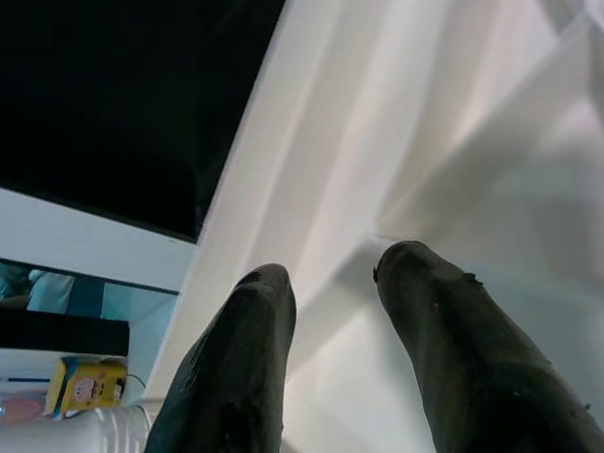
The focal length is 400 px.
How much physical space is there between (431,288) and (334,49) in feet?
0.567

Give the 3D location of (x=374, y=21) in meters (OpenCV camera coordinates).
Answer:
(0.038, -0.107, 0.206)

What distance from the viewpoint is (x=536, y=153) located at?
0.431ft

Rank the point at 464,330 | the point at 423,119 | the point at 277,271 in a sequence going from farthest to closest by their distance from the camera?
the point at 423,119 → the point at 277,271 → the point at 464,330

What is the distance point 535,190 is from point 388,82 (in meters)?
0.097

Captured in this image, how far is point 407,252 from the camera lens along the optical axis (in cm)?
9.5

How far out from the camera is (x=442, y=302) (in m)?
0.071

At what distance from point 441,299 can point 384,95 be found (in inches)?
5.83

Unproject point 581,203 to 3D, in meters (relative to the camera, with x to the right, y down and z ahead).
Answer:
(0.086, -0.007, 0.121)

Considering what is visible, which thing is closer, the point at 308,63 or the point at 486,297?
the point at 486,297

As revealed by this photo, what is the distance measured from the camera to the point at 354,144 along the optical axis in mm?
197

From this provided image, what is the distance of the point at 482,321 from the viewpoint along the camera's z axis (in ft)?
0.212

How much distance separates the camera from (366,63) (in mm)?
207

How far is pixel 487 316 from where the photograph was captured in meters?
0.065

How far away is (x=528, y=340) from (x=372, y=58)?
0.585 feet

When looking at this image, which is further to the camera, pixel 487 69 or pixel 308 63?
pixel 308 63

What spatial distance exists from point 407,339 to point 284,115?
0.159m

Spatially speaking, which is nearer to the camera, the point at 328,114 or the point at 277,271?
the point at 277,271

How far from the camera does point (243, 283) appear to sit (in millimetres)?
85

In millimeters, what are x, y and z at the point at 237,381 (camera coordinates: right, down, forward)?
(-10, 24, 61)

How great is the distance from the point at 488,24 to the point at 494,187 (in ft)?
0.234

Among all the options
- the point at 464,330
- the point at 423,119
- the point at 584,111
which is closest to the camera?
the point at 464,330

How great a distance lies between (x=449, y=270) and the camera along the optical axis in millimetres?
80
